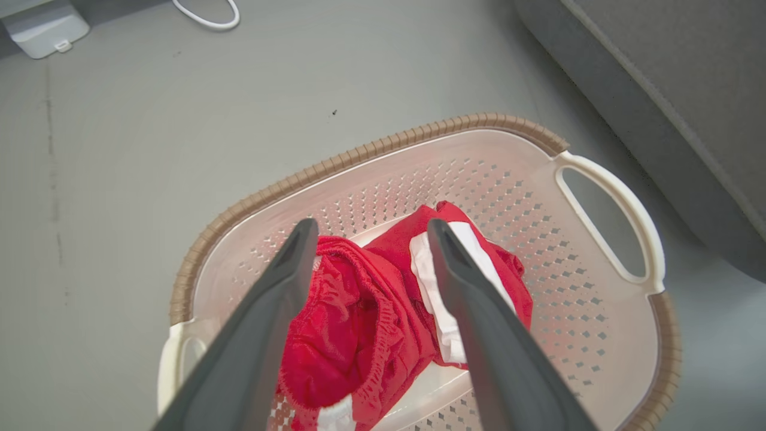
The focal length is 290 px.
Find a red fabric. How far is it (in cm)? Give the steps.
Location: (359, 311)
Opposite edges: (337, 236), (422, 371)
Size in the image = √((422 − 337)² + (371 − 236)²) = 160 px
True size ≈ 12.8 cm
Depth = focal length × true size / size in the image = 290 × 12.8 / 160 = 23.2 cm
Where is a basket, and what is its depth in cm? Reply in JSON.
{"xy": [359, 152], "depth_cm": 20.3}
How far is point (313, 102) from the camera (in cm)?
40.0
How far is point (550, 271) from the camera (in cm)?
26.5
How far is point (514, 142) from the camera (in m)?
0.230
